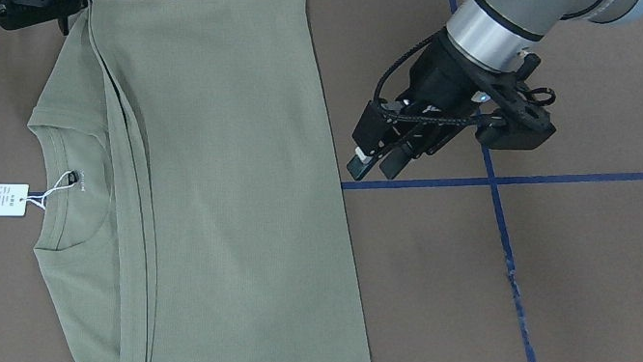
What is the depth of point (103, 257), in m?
0.792
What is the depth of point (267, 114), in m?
0.875
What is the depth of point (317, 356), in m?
0.735
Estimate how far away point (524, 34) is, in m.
0.576
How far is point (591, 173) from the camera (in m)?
0.873
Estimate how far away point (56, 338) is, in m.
0.755
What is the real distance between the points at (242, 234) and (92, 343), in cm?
21.1
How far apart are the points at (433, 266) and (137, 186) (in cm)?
37.2
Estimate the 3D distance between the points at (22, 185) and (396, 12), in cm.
56.7
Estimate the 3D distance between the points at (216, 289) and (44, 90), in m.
0.342
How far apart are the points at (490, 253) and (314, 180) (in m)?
0.232
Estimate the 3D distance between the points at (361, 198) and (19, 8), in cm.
46.8
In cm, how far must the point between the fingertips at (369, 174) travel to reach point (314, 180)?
11.3
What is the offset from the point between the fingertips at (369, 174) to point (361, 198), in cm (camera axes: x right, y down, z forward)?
1.4, 4.2, 11.0
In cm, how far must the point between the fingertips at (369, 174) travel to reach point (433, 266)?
17.2
